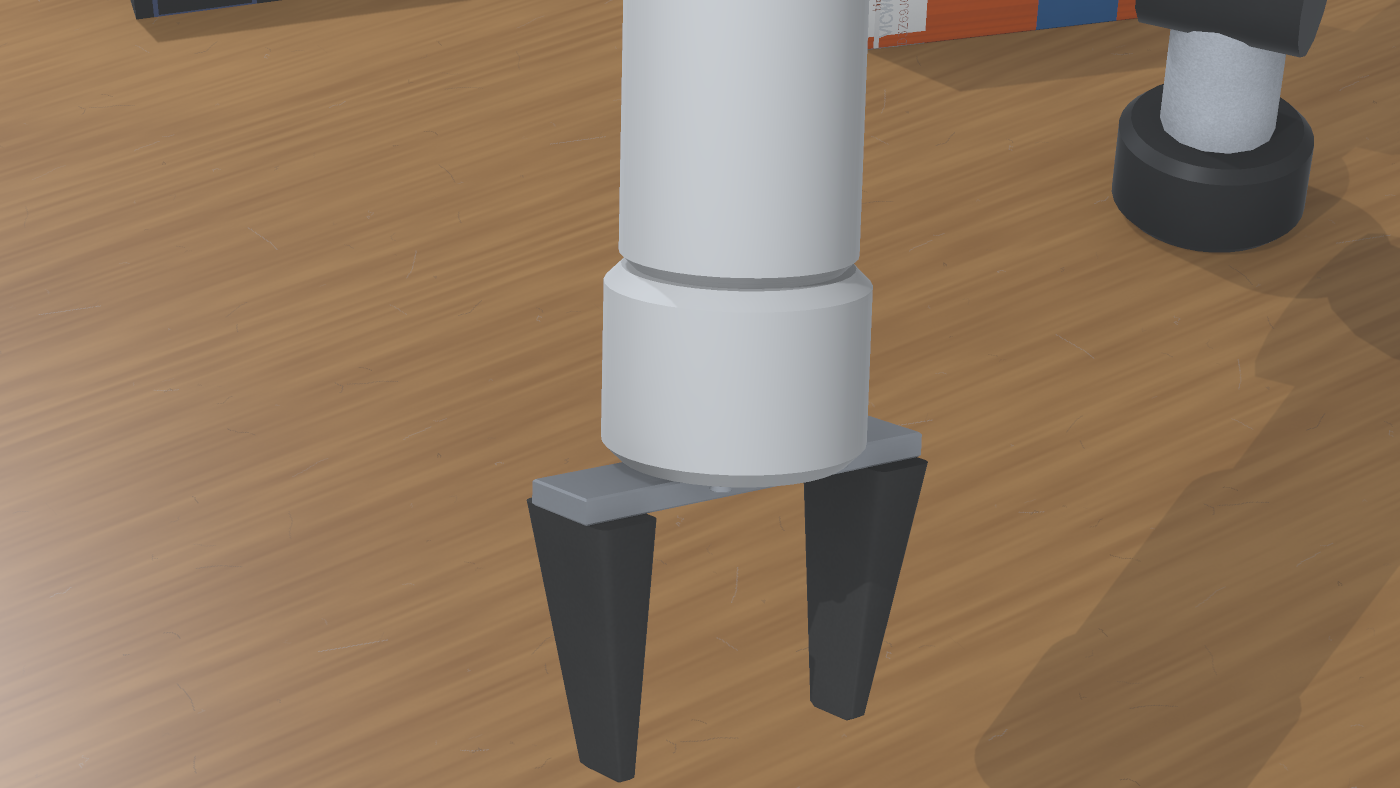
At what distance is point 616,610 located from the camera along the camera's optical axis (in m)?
0.685

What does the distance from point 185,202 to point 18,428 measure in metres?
0.138

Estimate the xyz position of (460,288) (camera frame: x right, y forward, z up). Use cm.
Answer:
(-8.3, 110.0, 3.7)

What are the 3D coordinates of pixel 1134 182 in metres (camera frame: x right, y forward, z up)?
(0.153, 1.122, 0.075)

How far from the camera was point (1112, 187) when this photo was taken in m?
1.145

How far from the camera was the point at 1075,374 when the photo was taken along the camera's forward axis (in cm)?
106.5

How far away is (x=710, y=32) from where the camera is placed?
2.179 ft

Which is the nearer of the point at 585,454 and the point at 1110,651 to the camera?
the point at 1110,651

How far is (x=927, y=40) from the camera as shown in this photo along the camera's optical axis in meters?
1.234

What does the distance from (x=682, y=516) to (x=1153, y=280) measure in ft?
0.693

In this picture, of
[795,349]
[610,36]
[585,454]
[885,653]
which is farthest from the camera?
[610,36]

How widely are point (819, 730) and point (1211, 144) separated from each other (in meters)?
0.299

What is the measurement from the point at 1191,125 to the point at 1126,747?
27.6 cm

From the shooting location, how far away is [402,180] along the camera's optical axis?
1.153 metres

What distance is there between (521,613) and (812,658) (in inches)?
8.91

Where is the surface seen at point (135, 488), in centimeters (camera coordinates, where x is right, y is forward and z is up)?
(-17.9, 100.9, -3.0)

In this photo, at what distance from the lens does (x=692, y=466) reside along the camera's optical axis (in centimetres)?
68.5

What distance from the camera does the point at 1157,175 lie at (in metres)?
1.111

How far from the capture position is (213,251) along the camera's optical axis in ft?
3.659

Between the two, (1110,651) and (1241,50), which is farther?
(1241,50)

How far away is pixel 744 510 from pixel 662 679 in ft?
0.274

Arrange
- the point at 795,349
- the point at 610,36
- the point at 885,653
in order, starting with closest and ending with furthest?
the point at 795,349 → the point at 885,653 → the point at 610,36
